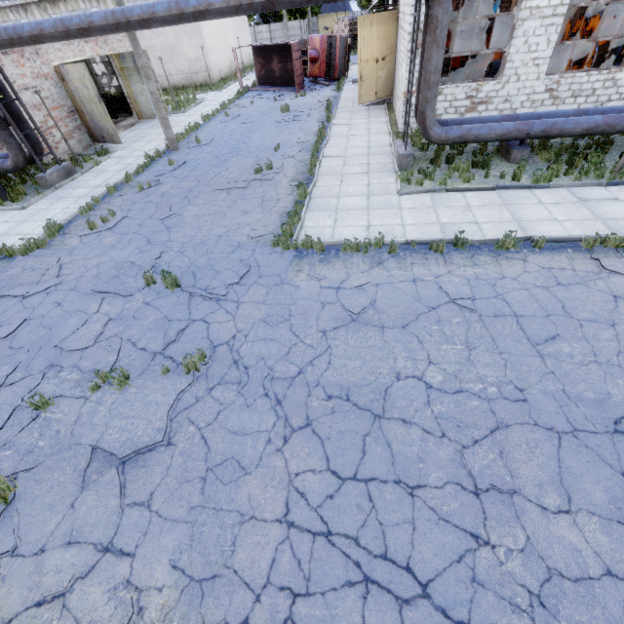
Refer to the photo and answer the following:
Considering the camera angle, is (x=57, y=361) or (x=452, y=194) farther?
(x=452, y=194)

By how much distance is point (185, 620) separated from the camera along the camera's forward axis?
3.47 meters

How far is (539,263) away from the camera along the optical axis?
7.21 metres

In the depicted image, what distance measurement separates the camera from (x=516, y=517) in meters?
3.84

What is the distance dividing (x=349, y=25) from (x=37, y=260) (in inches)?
1918

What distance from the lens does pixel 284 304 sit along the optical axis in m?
7.07

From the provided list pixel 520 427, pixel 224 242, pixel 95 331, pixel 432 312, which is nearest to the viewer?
pixel 520 427

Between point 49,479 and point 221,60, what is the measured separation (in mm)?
42298

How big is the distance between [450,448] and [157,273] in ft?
26.2

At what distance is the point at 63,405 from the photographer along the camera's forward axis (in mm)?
5707

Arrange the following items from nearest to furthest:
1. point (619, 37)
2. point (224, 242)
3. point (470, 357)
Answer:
1. point (470, 357)
2. point (224, 242)
3. point (619, 37)

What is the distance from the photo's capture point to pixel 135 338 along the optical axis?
22.0 feet

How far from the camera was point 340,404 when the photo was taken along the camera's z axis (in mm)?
5168

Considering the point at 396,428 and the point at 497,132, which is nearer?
the point at 396,428

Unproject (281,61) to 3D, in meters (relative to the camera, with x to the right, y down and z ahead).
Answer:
(-2.60, -21.14, 26.38)

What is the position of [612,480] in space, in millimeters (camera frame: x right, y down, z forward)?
(3871, 2165, 4016)

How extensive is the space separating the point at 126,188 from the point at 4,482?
40.3ft

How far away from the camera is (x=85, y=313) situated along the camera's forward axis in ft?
24.6

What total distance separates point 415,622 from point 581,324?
5.61m

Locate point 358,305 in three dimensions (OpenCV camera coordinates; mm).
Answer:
(997, -136, 6715)

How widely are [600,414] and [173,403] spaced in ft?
22.1

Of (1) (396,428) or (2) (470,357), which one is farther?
(2) (470,357)

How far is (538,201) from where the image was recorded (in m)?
9.23
